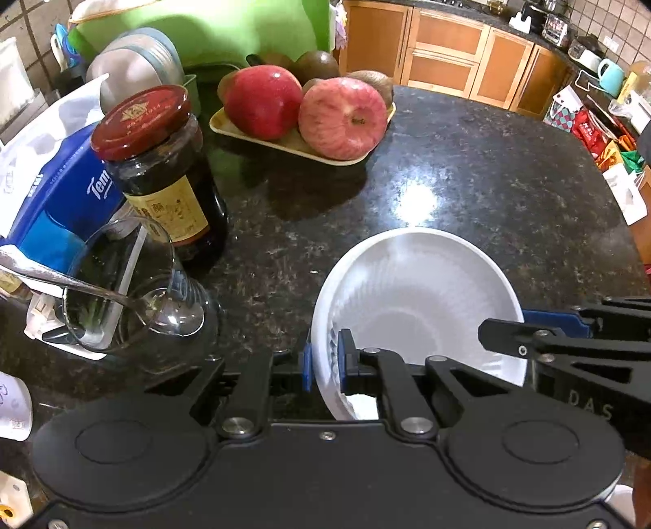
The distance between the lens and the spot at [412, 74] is 1965 mm.
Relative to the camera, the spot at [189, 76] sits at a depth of 285 mm.
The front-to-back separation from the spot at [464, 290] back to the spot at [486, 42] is 1381 mm.
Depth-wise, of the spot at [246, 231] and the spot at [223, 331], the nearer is the spot at [223, 331].
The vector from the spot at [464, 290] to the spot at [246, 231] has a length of 173 mm.
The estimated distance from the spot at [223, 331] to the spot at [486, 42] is 2507 mm.
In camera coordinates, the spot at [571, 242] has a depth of 251 mm.
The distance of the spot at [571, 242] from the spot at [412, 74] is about 2293 mm.
